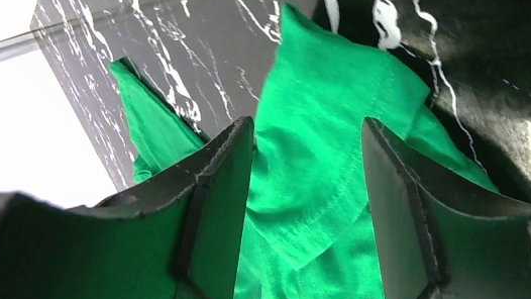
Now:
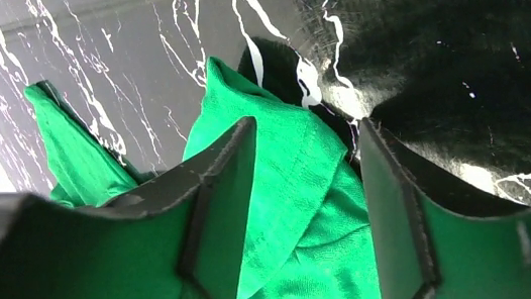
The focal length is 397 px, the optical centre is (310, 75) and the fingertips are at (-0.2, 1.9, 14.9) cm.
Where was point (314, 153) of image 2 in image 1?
[392, 97]
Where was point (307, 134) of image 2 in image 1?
[385, 78]
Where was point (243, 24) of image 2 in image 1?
out of view
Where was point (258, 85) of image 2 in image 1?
[333, 31]
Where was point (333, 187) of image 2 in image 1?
[412, 134]
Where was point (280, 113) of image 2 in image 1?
[356, 56]
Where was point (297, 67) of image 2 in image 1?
[374, 8]
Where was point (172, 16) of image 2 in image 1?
out of view
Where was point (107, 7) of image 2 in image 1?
out of view
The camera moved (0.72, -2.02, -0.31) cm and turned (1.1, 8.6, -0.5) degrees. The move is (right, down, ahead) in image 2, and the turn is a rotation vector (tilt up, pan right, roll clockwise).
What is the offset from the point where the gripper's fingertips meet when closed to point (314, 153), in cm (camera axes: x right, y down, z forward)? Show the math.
Same point in image 1: (392, 97)
Lens distortion: small
With the camera's turn undone = (392, 97) rotated by (-1.1, -8.6, 0.5) degrees = (331, 105)
Disparity in y = 105 − 153 = -48 px
Pixels from centre = 105 − 75 = 30 px
Depth = (focal length × move down − pixels from centre × move ahead) ÷ disparity = (397 × (-2.02) − 30 × (-0.31)) ÷ (-48) = (-801.94 − (-9.3)) ÷ (-48) = -792.64 ÷ (-48) = 16.5 cm
Right of the camera = (x − centre x) × depth ÷ focal length = (314 − 310) × 16.5 ÷ 397 = 0.2 cm
Down from the camera = (y − centre y) × depth ÷ focal length = (153 − 75) × 16.5 ÷ 397 = 3.2 cm
Offset = (right, down, depth) − fingertips = (0.2, 3.2, 16.5) − (-0.2, 1.9, 14.9) = (0.4, 1.3, 1.6) cm
If I closed now, would that point be between the fingertips? no
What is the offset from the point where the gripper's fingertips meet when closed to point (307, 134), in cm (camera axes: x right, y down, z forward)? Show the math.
Same point in image 1: (385, 78)
Lens distortion: small
With the camera's turn undone = (385, 78) rotated by (-1.1, -8.6, 0.5) degrees = (324, 86)
Disparity in y = 86 − 134 = -48 px
Pixels from centre = 86 − 75 = 11 px
Depth = (focal length × move down − pixels from centre × move ahead) ÷ disparity = (397 × (-2.02) − 11 × (-0.31)) ÷ (-48) = (-801.94 − (-3.41)) ÷ (-48) = -798.53 ÷ (-48) = 16.6 cm
Right of the camera = (x − centre x) × depth ÷ focal length = (307 − 310) × 16.6 ÷ 397 = -0.1 cm
Down from the camera = (y − centre y) × depth ÷ focal length = (134 − 75) × 16.6 ÷ 397 = 2.5 cm
Offset = (right, down, depth) − fingertips = (-0.1, 2.5, 16.6) − (-0.2, 1.9, 14.9) = (0.1, 0.6, 1.7) cm
If I closed now, would that point be between the fingertips? maybe
